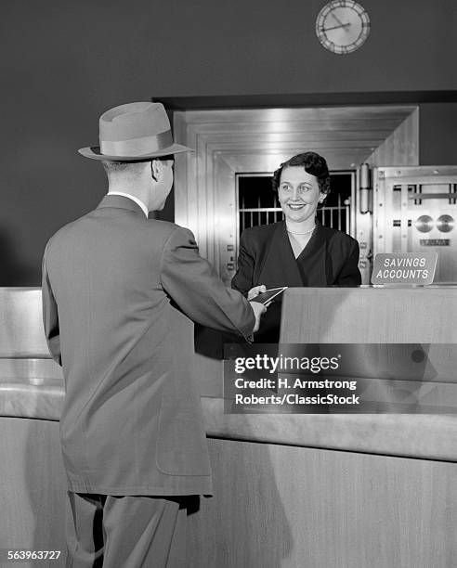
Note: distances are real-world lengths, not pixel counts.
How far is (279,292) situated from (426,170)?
9.50 ft

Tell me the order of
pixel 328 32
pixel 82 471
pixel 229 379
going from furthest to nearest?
pixel 328 32
pixel 229 379
pixel 82 471

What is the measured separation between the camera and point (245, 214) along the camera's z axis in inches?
198

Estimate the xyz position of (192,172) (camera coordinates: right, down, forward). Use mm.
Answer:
(-238, -744, 5004)

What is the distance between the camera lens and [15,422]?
2.30 meters

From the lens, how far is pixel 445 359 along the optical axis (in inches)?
74.4

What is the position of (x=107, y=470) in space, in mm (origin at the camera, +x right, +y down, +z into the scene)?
(-265, 407, 1644)

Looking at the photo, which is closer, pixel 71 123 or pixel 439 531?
pixel 439 531

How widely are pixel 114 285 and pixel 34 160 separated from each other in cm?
347

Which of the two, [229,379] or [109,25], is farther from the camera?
[109,25]

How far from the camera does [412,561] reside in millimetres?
1795

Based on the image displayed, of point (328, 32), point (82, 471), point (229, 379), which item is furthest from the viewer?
point (328, 32)

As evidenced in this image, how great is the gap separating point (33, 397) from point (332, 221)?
3076 mm

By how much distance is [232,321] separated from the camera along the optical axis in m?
1.69

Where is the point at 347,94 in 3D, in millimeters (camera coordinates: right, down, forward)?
(741, -1179, 4668)

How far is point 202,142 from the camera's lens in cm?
502

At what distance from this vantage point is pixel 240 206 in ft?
16.5

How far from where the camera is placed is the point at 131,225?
164 cm

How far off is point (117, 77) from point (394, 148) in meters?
1.84

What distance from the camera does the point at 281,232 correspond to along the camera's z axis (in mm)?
2812

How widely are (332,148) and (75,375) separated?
3614 millimetres

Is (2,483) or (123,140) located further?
(2,483)

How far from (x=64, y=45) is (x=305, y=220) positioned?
107 inches
